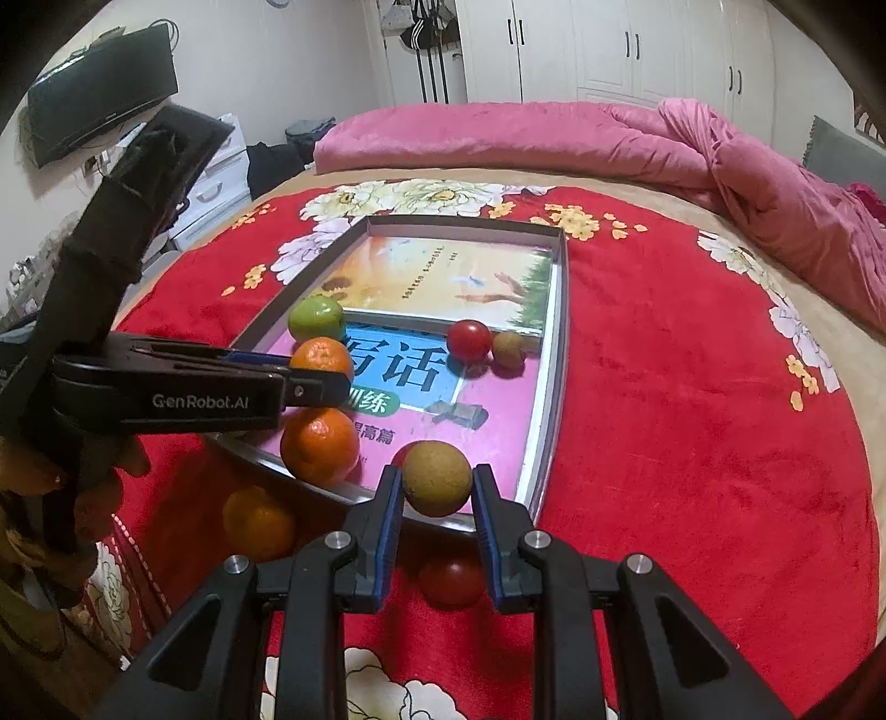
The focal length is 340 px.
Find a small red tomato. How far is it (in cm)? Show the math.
Position in the image: (469, 338)
Edges: (448, 331), (489, 351)
Apparent span = √((489 − 448)² + (351 − 331)²) = 46 px
Real span ≈ 3.0 cm
Depth = focal length × real span ÷ apparent span = 340 × 3.0 ÷ 46 = 22.2 cm
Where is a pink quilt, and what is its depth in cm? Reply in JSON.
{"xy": [681, 148], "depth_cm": 43.0}
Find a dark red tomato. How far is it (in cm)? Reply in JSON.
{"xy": [453, 583], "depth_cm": 12.9}
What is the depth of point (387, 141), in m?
0.61
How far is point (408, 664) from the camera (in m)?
0.12
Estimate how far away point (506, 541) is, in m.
0.08
